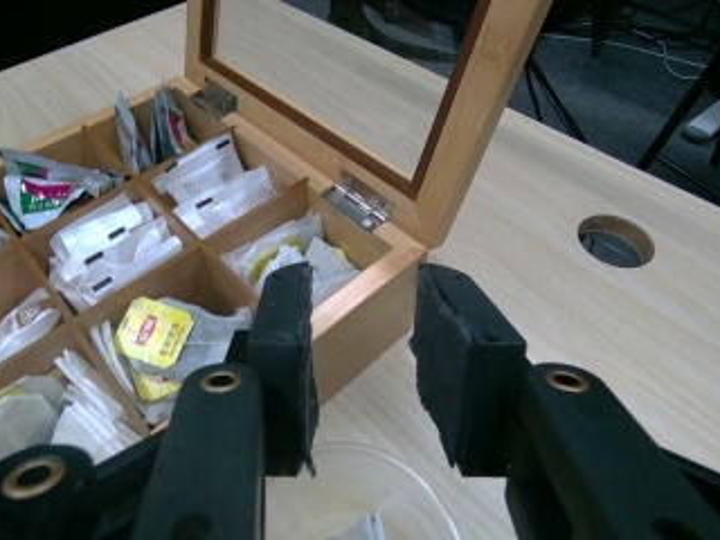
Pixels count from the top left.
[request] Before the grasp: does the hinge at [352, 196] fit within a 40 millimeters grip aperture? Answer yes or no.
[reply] Yes.
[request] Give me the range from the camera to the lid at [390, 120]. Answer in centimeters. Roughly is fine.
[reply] 25 centimeters.
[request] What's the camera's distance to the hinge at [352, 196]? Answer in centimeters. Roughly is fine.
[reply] 27 centimeters.
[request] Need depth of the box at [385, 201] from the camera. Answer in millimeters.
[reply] 254 millimeters.
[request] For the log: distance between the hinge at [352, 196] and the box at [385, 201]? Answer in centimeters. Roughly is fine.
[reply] 2 centimeters.
